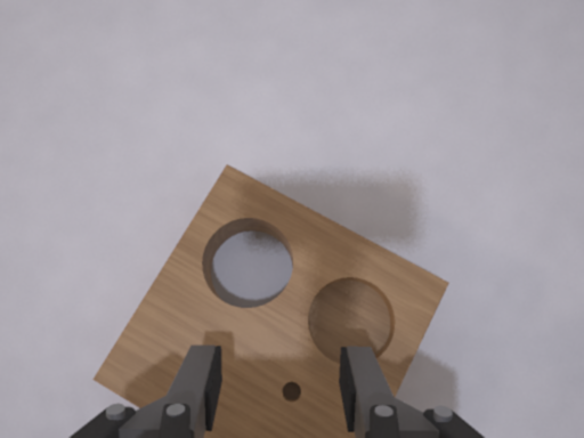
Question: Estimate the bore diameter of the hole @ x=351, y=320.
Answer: About 3cm.

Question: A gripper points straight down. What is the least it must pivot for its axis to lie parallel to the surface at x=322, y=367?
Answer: About 90 deg.

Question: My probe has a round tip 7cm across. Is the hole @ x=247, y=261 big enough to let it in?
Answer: No.

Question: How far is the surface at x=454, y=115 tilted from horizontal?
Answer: About 0 deg.

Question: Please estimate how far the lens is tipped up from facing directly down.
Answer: About 14 deg.

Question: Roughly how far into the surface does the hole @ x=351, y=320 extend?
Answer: About 1cm.

